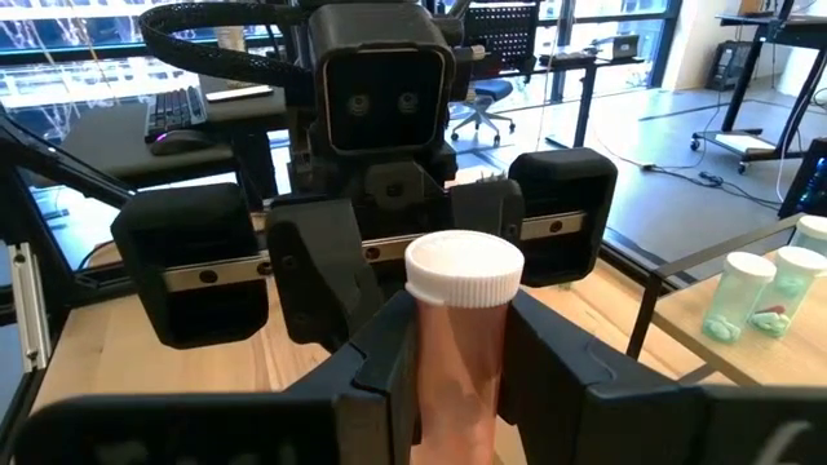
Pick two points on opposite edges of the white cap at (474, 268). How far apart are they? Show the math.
True size ≈ 2.6 cm
Endpoints: (406, 268), (521, 268)
Apparent size = 521 − 406 = 115 px
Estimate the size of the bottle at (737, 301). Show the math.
True size ≈ 6.6 cm
Endpoints: (722, 341), (755, 255)
Apparent size = √((755 − 722)² + (341 − 255)²) = 92 px
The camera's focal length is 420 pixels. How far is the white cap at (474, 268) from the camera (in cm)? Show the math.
Distance from the camera = focal length × true size ÷ apparent size = 420 × 2.6 ÷ 115 = 9.5 cm
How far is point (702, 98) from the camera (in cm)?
474.1
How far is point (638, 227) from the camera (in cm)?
244.7
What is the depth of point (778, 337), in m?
0.299
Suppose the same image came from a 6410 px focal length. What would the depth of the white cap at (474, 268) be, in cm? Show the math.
Distance from the camera = focal length × true size ÷ apparent size = 6410 × 2.6 ÷ 115 = 144.9 cm
